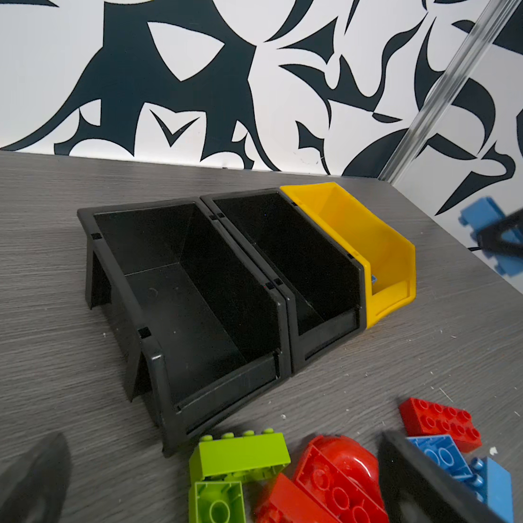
Q: Measure the green brick located at 238,455 for me, longest side.
A) 3 cm
B) 7 cm
C) 11 cm
D) 5 cm
A: B)
